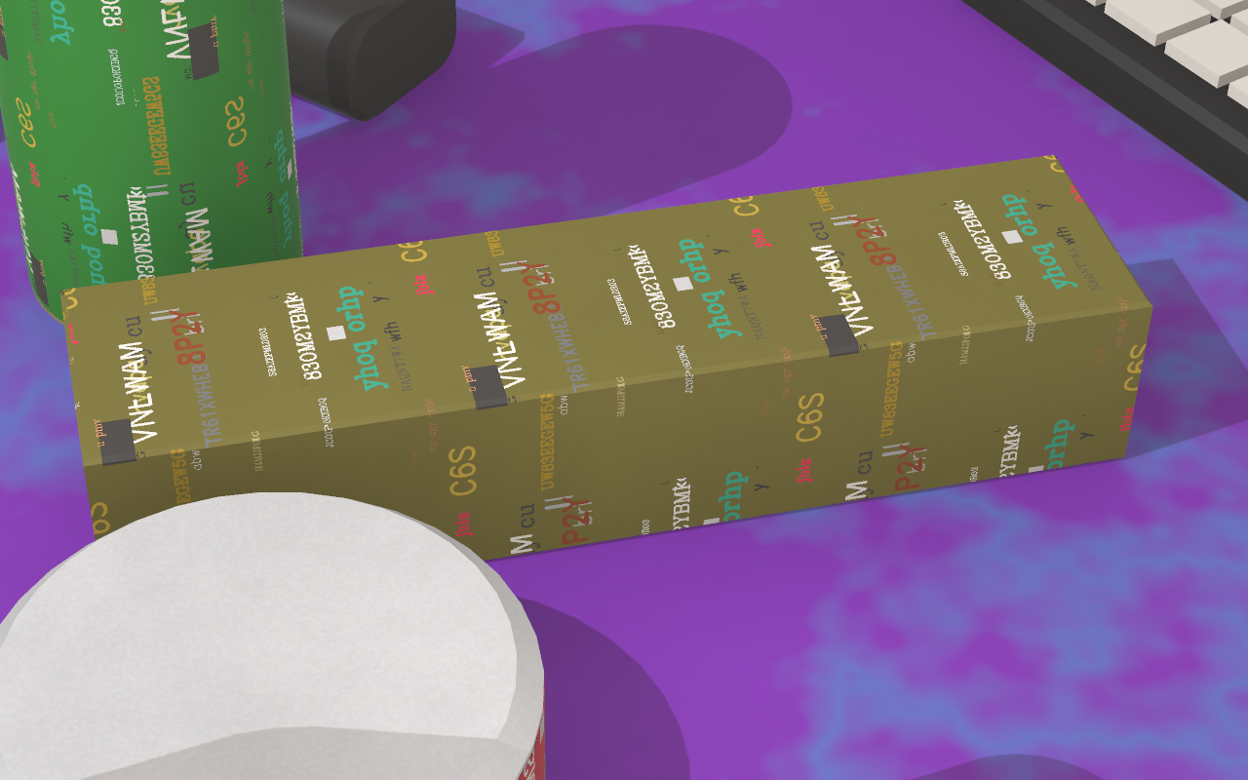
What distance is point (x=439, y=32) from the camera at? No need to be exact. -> 56cm.
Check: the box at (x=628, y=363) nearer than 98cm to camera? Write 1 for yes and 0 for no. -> 1
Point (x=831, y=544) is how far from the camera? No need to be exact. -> 45cm.
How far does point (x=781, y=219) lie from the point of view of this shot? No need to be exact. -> 47cm.
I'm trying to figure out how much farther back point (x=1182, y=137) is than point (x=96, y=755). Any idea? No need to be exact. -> 17cm.
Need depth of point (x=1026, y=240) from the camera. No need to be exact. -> 46cm.
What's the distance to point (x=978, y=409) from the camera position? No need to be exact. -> 45cm.
